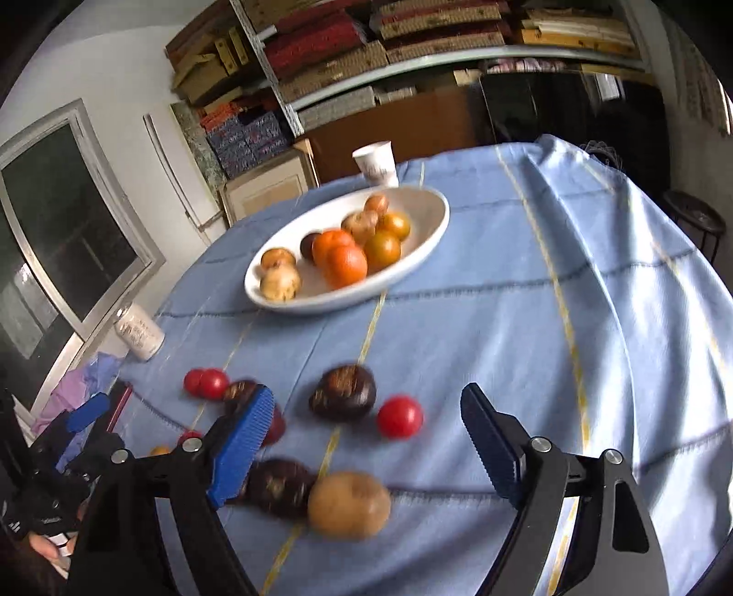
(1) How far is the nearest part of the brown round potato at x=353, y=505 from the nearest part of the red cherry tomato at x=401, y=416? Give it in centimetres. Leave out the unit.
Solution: 3
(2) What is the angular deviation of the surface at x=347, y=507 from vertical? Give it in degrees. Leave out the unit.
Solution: 73
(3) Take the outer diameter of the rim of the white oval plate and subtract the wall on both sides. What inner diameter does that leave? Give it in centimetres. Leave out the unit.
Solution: 24
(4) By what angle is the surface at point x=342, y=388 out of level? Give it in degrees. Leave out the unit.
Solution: 8
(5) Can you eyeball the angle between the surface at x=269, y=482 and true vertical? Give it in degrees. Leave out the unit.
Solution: 87
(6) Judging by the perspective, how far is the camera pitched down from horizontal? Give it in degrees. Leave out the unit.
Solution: 37
